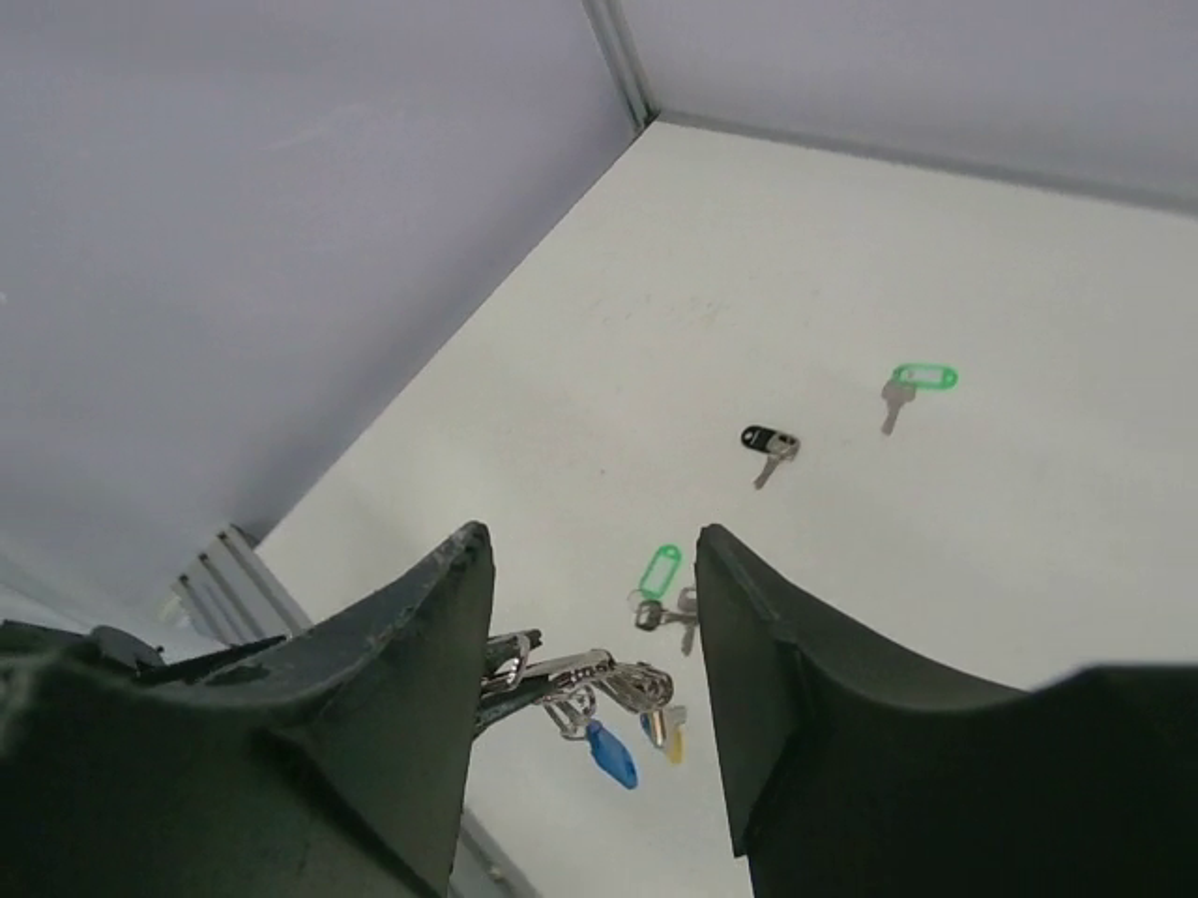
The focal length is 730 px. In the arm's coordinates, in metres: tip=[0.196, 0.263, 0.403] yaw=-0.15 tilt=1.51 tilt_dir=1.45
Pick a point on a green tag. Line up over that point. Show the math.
Green tag: at (667, 560)
Going straight down, the gripper lands at: (823, 829)
Gap right in the image ≈ -0.089 m
Gap up in the image ≈ 0.198 m
Image right, in the arm's axes = (cos(yaw), sin(yaw)) = (cos(-0.15), sin(-0.15)) = (0.989, -0.149)
Image up, in the arm's axes = (-sin(yaw), cos(yaw)) = (0.149, 0.989)
Move = gap right · image right + gap up · image up = -0.089 · (0.989, -0.149) + 0.198 · (0.149, 0.989) = (-0.059, 0.209) m
Goal = tip + move = (0.196, 0.263) + (-0.059, 0.209) = (0.137, 0.472) m
Length of the move = √((-0.059)² + 0.209²) = 0.217 m
Already lined up (within 0.02 m)? 0.217 ≥ 0.02, so no
